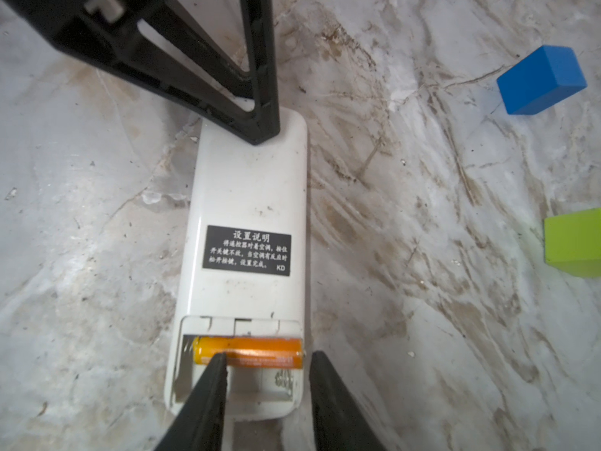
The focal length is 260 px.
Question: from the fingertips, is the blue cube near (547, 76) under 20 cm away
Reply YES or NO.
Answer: NO

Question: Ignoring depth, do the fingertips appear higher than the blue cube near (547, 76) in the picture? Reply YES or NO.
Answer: NO

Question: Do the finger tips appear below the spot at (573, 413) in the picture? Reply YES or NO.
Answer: NO

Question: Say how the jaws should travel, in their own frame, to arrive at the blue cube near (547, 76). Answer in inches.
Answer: 7.3 in right; 3.5 in up; 5.1 in forward

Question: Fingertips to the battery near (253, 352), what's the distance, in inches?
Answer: 0.3 in

